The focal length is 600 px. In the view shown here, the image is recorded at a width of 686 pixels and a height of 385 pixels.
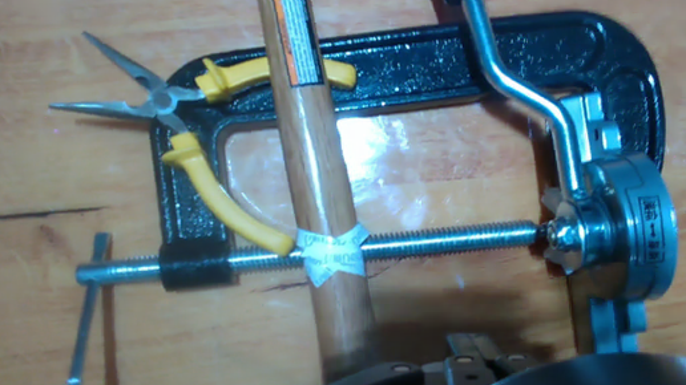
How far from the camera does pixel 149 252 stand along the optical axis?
36.5 centimetres

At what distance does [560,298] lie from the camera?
14.14 inches

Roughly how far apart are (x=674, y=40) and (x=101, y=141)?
1.151 ft

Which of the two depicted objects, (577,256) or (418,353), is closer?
(577,256)

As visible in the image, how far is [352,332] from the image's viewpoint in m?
0.316

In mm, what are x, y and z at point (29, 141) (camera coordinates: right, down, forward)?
(-186, -30, 369)

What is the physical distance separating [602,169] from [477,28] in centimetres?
9.8

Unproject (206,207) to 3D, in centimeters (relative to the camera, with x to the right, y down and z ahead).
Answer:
(-7.9, 0.9, 35.1)

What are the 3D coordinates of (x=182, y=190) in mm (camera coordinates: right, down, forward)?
(-92, -1, 350)

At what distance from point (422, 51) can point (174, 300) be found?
20.8cm

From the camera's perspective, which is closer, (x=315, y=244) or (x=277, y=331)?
(x=315, y=244)

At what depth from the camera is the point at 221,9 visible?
1.210 ft

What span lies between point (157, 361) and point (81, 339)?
5.4 cm

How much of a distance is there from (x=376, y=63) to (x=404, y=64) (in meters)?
0.016

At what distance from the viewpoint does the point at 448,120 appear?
14.31 inches

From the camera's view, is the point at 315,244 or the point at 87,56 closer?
the point at 315,244

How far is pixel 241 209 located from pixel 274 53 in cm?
8.5

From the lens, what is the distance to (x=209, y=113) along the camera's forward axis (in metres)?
0.349

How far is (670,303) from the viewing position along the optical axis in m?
0.358

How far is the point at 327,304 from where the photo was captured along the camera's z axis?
317 millimetres

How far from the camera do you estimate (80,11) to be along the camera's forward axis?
371 millimetres
